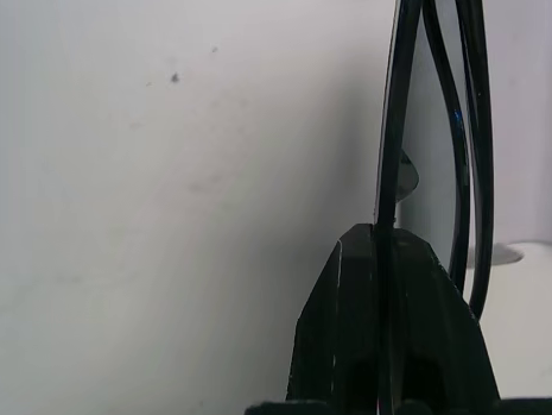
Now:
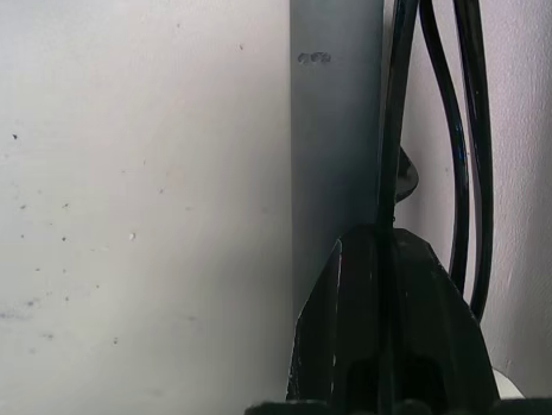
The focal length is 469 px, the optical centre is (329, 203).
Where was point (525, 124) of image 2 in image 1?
out of view
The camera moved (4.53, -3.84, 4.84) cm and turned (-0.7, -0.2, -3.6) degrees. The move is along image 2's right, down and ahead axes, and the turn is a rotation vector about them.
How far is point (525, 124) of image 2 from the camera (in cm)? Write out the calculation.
Same point in image 1: out of view, so can't triangulate
Estimated depth ≈ 15.5 cm
